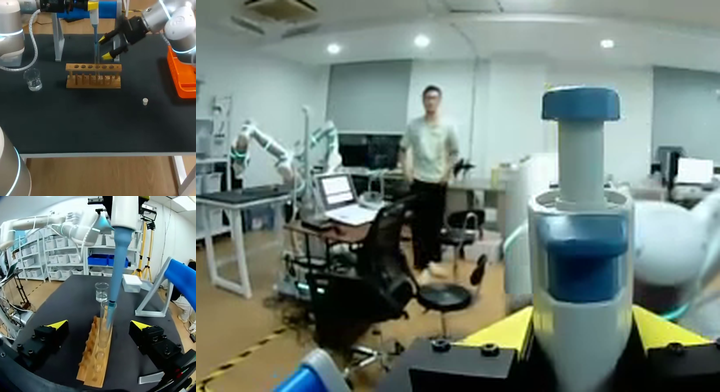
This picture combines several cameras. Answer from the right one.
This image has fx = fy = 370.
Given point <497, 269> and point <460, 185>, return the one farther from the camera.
point <460, 185>

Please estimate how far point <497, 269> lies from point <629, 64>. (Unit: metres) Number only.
3.54

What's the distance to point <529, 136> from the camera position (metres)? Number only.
5.13

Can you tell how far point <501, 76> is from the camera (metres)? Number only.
5.15

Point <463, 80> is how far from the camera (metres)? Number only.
5.46

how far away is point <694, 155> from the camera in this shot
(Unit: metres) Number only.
4.67

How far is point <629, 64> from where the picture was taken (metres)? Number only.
4.75

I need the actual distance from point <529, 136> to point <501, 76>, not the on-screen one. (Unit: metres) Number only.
0.97

